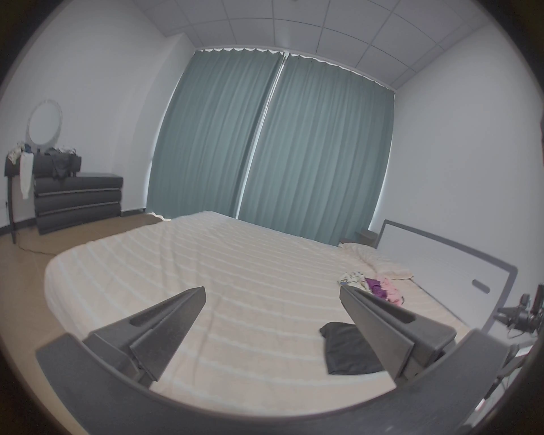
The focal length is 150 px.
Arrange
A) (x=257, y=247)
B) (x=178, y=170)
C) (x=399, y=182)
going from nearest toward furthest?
1. (x=257, y=247)
2. (x=399, y=182)
3. (x=178, y=170)

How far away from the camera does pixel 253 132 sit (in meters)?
1.66

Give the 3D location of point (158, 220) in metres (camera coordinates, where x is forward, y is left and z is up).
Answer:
(1.862, 1.680, -0.035)

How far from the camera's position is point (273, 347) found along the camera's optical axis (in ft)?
1.03

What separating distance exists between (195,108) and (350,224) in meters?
2.67

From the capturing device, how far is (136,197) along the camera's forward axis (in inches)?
66.09

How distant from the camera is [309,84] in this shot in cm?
149.9

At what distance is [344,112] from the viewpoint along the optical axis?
1.55 m

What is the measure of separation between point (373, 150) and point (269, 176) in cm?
143.6

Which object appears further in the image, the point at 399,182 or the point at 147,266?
the point at 399,182

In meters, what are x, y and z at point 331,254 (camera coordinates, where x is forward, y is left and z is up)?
(1.200, -0.521, -0.320)

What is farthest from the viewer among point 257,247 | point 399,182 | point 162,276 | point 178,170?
point 178,170

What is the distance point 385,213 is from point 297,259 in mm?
1377

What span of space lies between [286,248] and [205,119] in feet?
6.30

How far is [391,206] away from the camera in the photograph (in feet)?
4.70

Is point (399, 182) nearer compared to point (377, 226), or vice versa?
point (399, 182)

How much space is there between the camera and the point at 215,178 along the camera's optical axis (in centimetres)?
177.7

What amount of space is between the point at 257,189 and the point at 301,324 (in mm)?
1557

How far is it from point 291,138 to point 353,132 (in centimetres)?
82.1

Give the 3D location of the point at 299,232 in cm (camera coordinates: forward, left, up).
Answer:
(184.7, -36.1, -18.1)

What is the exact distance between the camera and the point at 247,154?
5.595 ft

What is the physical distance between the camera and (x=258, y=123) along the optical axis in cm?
163.0

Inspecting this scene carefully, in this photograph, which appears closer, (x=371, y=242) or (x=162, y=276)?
(x=162, y=276)
